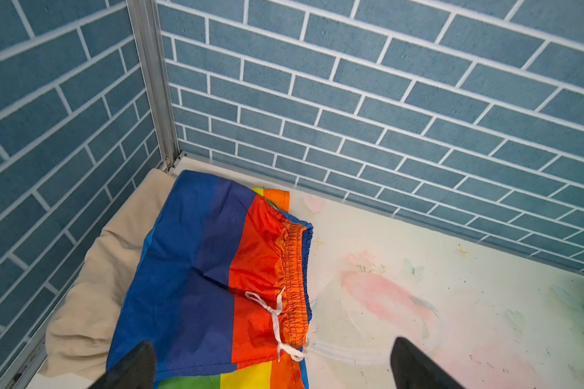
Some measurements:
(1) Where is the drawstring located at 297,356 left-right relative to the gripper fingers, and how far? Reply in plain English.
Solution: I need to move sideways to line up with the drawstring located at 297,356, and the move is 1.4in right.
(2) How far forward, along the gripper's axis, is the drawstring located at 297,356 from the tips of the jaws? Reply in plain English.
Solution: The approach-axis offset between the TCP and the drawstring located at 297,356 is 5.0in.
